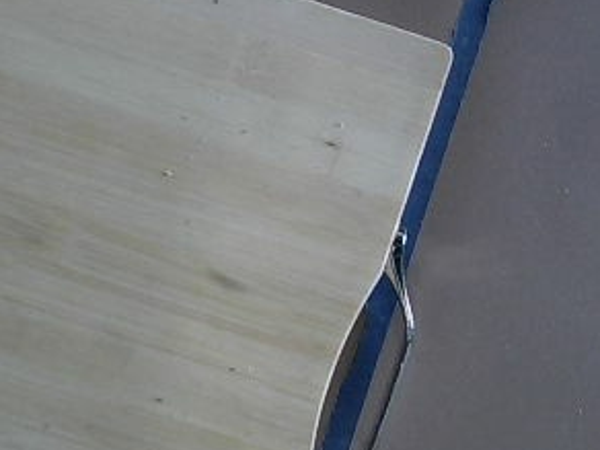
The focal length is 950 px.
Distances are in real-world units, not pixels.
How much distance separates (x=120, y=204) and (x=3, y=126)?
48mm

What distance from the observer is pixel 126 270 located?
0.333 m

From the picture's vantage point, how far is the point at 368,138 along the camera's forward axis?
329mm

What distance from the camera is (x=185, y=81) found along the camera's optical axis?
327 millimetres

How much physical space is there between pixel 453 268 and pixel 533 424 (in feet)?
0.212

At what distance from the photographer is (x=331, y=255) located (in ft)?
1.093

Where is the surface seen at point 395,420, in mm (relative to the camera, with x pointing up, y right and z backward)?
(-71, 35, -348)

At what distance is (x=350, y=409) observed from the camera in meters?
0.346

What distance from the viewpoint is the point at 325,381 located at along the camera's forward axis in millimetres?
338

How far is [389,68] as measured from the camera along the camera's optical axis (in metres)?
0.327

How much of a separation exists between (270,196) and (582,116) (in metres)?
0.115

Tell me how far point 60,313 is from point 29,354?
1.8 centimetres

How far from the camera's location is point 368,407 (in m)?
0.346

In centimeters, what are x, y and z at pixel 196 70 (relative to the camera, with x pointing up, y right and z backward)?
(5.3, -3.6, -32.7)

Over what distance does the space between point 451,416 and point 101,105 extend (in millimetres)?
167

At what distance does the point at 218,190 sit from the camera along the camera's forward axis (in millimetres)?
331

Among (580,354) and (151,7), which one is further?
(580,354)

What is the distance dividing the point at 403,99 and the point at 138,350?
0.128 m

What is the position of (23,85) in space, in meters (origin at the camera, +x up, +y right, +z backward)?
(0.048, -0.096, -0.327)
